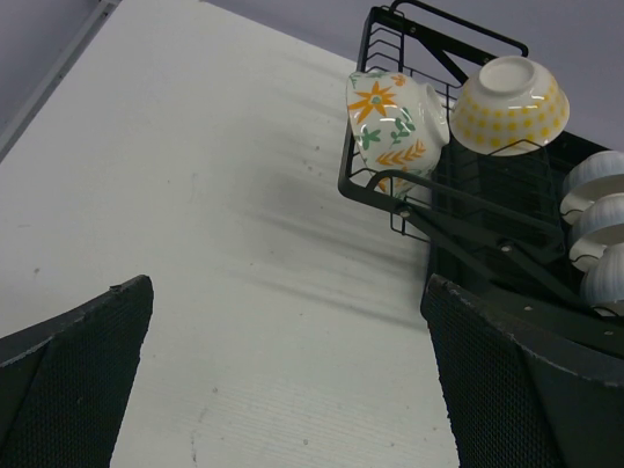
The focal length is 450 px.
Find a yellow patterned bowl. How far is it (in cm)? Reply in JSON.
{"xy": [511, 112], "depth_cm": 43.8}
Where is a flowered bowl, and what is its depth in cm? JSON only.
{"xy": [397, 114], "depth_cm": 34.7}
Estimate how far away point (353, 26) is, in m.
0.66
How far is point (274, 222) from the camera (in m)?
0.50
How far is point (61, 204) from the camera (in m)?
0.44
